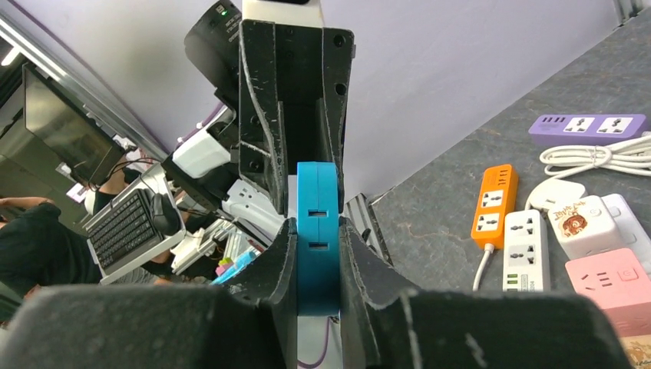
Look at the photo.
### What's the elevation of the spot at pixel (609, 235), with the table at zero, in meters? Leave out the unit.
0.082

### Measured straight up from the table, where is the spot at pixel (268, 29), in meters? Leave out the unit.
0.463

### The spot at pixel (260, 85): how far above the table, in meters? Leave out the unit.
0.444

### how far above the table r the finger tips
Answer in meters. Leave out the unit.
0.391

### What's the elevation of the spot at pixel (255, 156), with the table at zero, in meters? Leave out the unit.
0.413

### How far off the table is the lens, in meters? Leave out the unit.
0.466

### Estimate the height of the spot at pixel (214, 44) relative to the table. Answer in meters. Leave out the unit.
0.482

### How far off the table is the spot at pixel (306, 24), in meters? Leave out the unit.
0.449

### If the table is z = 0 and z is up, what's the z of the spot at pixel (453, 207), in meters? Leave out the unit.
0.000

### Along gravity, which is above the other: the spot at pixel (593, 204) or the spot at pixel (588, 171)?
spot at pixel (593, 204)

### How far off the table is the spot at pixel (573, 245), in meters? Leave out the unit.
0.079

